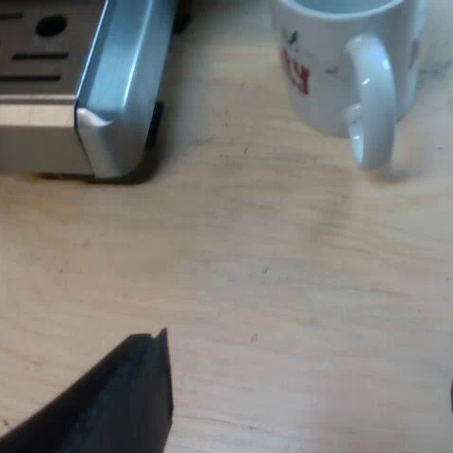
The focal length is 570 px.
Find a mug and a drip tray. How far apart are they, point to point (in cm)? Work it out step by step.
Mug: pixel (317, 66), depth ≈ 30.0 cm
Drip tray: pixel (113, 85), depth ≈ 32.0 cm
Difference across the image ≈ 11.2 cm
Depth difference = 32.0 - 30.0 = 2.0 cm
Distance = √(difference across the image² + depth difference²) = √(11.2² + 2.0²) = 11.4 cm
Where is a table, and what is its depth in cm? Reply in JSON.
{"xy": [269, 245], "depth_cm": 32.6}
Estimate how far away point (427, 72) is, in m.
0.369
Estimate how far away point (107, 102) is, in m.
0.315
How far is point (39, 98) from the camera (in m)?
0.314
